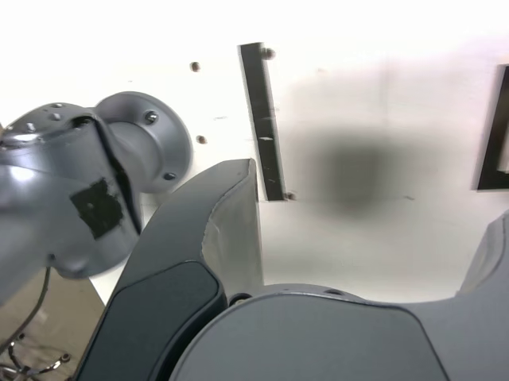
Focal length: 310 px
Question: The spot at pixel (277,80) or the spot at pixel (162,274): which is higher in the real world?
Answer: the spot at pixel (162,274)

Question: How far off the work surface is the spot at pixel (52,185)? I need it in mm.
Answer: around 130 mm

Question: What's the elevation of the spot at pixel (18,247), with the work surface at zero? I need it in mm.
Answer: around 160 mm

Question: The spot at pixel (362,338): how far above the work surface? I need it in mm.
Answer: around 233 mm

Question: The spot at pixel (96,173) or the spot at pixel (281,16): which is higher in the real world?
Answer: the spot at pixel (96,173)

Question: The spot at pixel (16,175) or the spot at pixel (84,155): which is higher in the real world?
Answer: the spot at pixel (16,175)

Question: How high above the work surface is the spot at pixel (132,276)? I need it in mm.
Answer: around 221 mm

